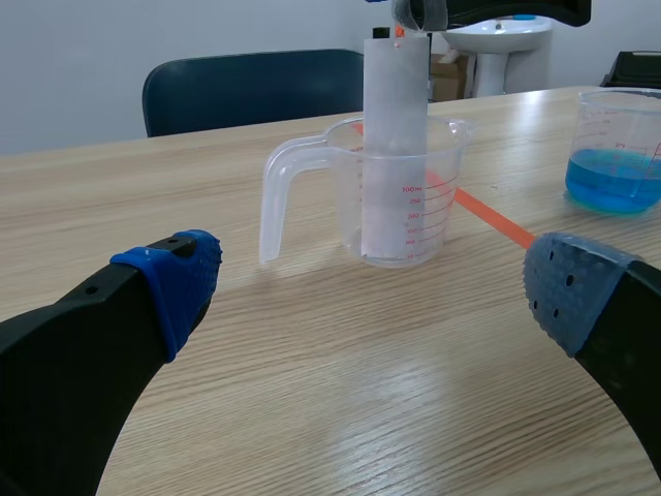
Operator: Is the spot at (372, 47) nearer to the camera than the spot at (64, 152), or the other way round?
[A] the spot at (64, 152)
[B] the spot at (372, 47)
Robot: B
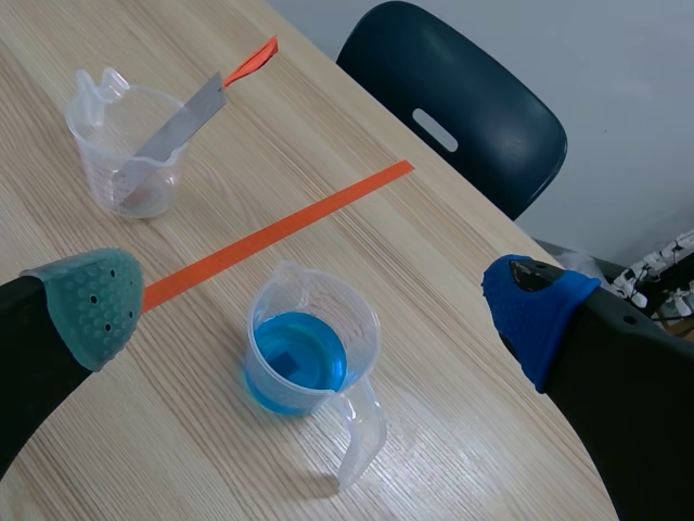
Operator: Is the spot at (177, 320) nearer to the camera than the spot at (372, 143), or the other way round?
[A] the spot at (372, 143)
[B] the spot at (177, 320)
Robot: B
